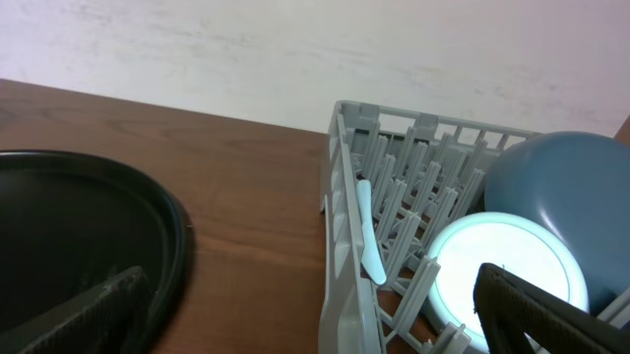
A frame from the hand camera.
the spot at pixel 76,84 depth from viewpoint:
23.4 in
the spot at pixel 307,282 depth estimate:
12.1 in
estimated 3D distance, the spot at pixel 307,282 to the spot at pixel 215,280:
3.4 in
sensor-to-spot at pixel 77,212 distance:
13.0 in
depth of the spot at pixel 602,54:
21.0 in
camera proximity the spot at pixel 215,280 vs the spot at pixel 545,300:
the spot at pixel 545,300
